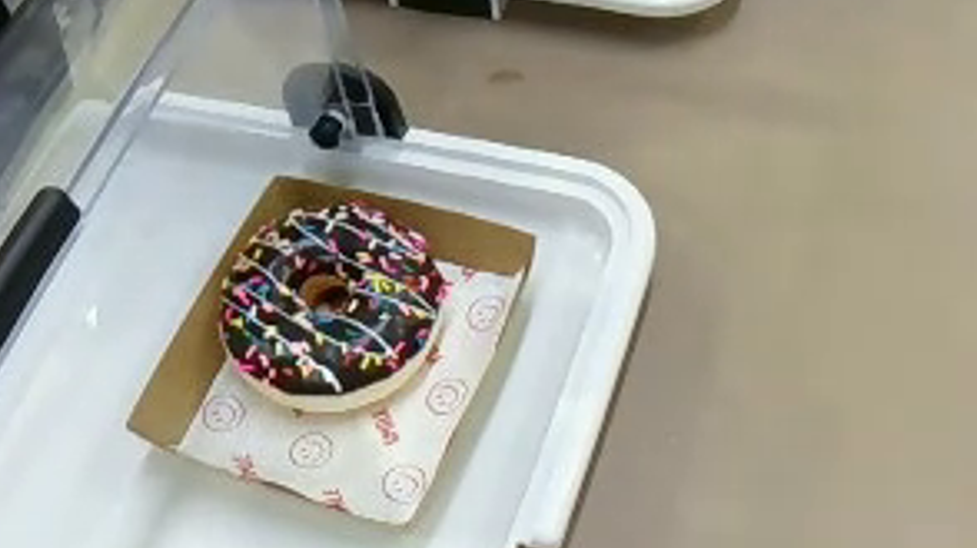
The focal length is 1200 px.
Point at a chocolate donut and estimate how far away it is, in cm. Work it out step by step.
Location: (337, 290)
Endpoints: (232, 263), (428, 347)
Size in pixels = √((428 - 232)² + (347 - 263)²) = 213 px
Physical size ≈ 9.2 cm
Distance = focal length · physical size / size in pixels = 1200 · 9.2 / 213 = 51.8 cm
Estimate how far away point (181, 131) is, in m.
0.594
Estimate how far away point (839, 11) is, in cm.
57.9
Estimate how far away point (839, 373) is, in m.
0.474
